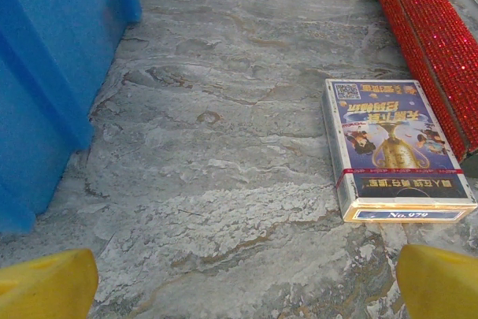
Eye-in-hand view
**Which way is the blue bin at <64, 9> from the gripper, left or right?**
Left.

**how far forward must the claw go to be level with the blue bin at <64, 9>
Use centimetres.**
Approx. 11.0 cm.

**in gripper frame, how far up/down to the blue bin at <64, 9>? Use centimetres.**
Up by 6.8 cm.

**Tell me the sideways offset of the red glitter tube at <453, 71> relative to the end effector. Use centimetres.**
Right by 12.1 cm.

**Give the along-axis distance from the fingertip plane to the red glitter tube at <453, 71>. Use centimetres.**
Approx. 10.8 cm.

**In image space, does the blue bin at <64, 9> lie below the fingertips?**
No.

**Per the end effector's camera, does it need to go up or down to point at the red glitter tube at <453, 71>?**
Up.

